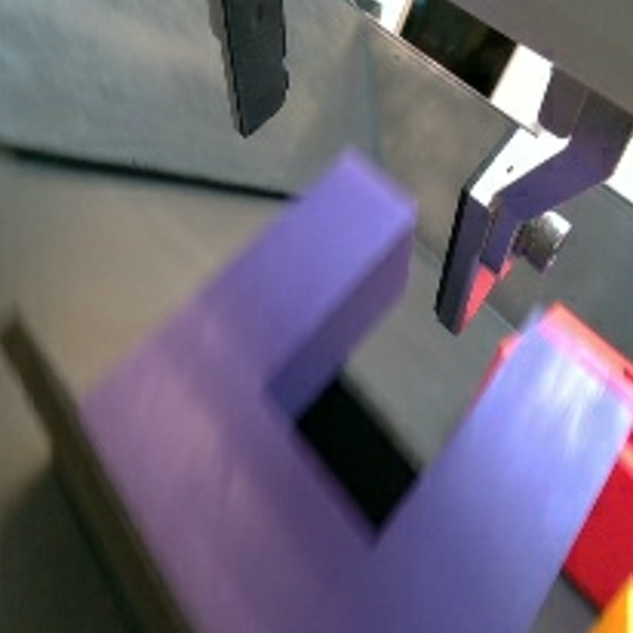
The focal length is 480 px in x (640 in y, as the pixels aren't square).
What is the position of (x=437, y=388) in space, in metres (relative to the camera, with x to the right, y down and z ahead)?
(0.080, 0.036, 0.317)

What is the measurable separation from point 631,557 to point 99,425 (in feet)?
0.758

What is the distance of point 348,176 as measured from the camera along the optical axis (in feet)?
0.499

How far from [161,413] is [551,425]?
9.4 cm

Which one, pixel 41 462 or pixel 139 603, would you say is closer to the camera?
pixel 139 603

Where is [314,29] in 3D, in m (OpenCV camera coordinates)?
(-0.002, -0.237, 0.516)

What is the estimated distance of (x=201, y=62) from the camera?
1.189 ft

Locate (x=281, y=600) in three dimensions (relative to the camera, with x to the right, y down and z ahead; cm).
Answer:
(-0.7, 4.3, 9.9)

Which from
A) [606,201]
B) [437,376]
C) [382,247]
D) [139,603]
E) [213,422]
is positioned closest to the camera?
[139,603]

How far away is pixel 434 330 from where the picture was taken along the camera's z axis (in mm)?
395

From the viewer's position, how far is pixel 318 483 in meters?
0.109

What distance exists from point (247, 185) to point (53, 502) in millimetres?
280

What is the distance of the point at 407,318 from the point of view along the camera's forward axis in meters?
0.382

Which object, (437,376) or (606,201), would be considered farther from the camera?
(606,201)

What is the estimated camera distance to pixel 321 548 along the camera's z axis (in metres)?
0.103

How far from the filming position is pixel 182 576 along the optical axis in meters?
0.102

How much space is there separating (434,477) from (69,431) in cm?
8.1

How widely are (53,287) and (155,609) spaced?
141 millimetres

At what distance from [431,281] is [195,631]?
43.0cm

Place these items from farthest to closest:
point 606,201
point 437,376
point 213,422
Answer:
point 606,201, point 437,376, point 213,422

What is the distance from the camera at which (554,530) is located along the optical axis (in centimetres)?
10.3

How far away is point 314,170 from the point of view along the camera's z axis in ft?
1.562

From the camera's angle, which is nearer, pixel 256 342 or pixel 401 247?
pixel 256 342
